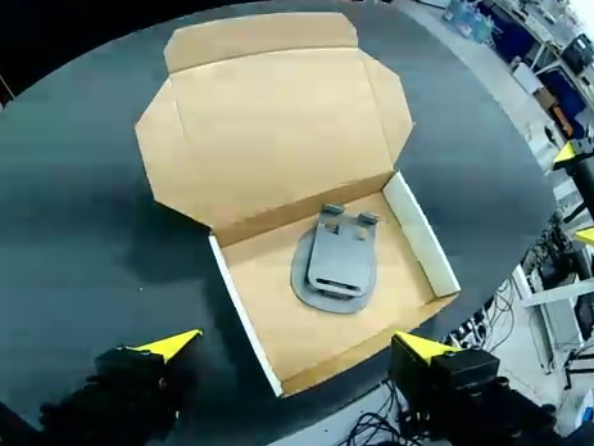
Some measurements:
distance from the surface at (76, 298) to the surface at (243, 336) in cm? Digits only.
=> 18.5
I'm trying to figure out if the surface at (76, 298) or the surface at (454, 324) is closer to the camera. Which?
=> surface at (76, 298)
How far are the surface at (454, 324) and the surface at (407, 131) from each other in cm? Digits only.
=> 22.1
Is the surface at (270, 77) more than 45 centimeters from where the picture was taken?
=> nope
